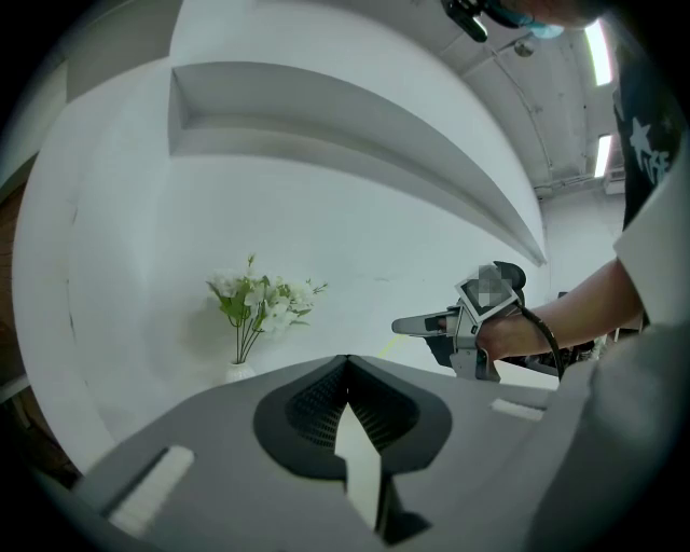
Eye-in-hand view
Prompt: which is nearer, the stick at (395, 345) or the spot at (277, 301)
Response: The spot at (277, 301)

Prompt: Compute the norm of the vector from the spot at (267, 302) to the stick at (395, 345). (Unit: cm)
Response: About 40.0 centimeters

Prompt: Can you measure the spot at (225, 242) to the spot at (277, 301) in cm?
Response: About 19.7 centimeters

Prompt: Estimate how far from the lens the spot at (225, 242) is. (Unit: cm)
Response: About 28.8 centimeters

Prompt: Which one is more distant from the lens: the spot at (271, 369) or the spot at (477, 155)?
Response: The spot at (477, 155)

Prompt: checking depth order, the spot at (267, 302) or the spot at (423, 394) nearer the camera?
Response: The spot at (423, 394)

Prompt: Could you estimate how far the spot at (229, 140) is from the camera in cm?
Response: About 27.4 centimeters

